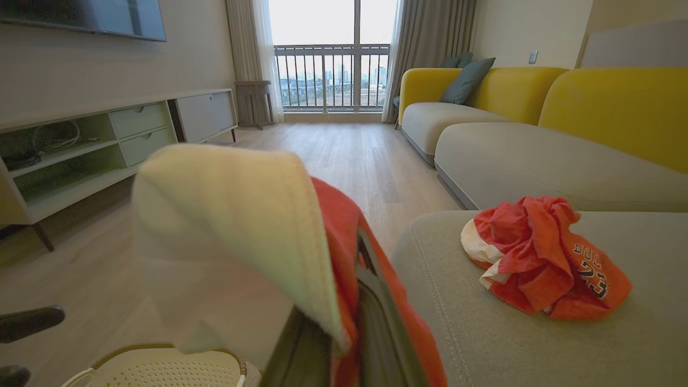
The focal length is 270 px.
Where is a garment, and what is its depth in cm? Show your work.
Position in the image: (550, 274)
Edge pixels: (499, 297), (580, 236)
Size in the image = sqrt((580 - 499)^2 + (297 - 236)^2) = 101 px
Real size ≈ 11.6 cm
Depth = focal length * real size / size in the image = 270 * 11.6 / 101 = 31.0 cm
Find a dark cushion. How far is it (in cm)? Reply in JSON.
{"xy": [464, 85], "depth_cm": 240.2}
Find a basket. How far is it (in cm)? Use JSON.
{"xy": [142, 366], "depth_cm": 51.0}
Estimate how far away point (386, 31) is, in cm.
373.4
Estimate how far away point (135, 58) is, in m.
1.87
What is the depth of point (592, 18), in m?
1.65
